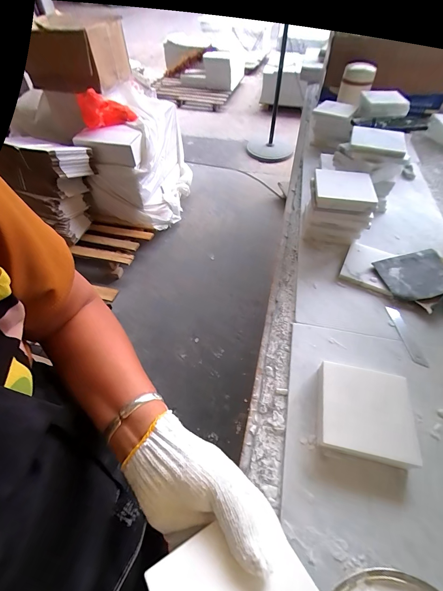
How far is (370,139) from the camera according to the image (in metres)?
0.625

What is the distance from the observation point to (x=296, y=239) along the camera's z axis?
1.949 ft

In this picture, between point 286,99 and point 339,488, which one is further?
point 286,99

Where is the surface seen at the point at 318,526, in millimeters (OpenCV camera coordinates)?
(96, 230, 286)

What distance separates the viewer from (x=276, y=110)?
230.8cm

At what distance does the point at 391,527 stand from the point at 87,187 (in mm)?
1836

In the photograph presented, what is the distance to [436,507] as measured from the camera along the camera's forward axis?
0.299 m

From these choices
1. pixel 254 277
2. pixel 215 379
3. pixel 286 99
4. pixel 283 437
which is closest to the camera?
pixel 283 437

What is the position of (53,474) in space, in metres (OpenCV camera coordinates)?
(-0.154, 0.164, 0.264)

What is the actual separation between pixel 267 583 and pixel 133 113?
6.075ft

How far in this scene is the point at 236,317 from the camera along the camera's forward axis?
57.81 inches

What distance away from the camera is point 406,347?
0.420 m

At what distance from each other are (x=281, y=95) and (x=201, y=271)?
1419 mm

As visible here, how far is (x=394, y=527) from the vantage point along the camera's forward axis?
0.944 feet

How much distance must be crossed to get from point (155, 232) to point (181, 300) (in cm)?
47.1

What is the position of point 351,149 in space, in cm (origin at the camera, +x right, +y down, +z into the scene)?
(25.7, -29.0, 57.0)

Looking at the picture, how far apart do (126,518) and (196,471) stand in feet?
0.735

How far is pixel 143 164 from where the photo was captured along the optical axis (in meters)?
1.538

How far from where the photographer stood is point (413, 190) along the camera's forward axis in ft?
2.298

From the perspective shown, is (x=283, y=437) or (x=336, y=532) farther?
(x=283, y=437)

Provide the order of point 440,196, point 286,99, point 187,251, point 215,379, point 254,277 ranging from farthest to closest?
point 286,99
point 187,251
point 254,277
point 215,379
point 440,196

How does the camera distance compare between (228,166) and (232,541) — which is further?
(228,166)

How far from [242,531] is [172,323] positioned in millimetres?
1270
